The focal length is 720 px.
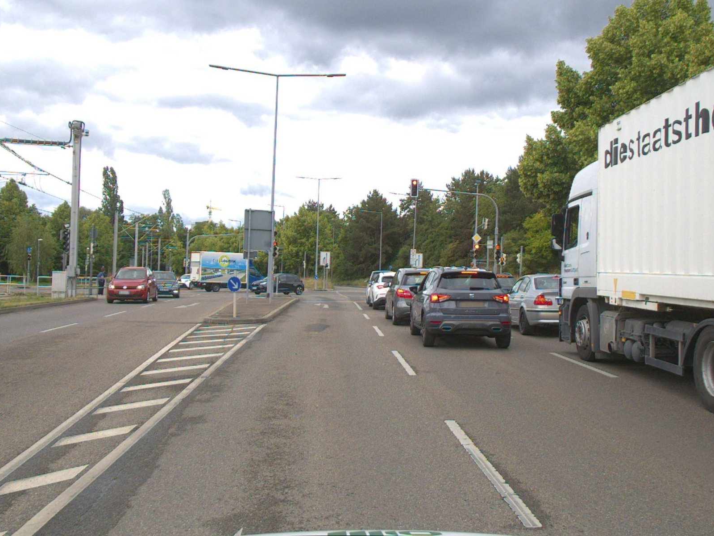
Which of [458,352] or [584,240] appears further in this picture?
[458,352]

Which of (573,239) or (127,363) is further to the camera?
(573,239)

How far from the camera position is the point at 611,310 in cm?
1189

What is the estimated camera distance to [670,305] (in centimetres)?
953

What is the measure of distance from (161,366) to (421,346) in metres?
5.28

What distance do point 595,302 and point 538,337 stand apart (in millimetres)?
4927

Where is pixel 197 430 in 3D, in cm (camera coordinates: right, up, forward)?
(-152, -148, 685)

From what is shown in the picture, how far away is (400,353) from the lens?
509 inches

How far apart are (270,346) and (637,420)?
307 inches

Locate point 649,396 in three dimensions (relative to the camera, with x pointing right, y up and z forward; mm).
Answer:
(3596, -1505, 8931)

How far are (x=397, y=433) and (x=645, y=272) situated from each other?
4.90m

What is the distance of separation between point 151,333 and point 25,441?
10.4m

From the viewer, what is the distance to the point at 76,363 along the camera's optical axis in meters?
11.1

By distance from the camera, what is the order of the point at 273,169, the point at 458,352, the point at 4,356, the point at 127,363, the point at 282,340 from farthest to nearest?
1. the point at 273,169
2. the point at 282,340
3. the point at 458,352
4. the point at 4,356
5. the point at 127,363

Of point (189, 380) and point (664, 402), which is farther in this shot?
point (189, 380)

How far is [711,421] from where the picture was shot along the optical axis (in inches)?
294

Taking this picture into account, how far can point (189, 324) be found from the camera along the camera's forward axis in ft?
65.3

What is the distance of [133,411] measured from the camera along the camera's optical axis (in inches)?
297

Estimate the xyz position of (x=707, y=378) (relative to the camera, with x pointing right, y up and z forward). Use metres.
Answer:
(3.99, -1.21, 8.27)

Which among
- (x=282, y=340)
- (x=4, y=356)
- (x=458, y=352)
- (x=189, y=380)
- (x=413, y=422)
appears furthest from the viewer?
(x=282, y=340)

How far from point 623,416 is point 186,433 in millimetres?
4515

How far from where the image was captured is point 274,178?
1481 inches

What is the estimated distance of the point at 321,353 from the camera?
12.8 metres
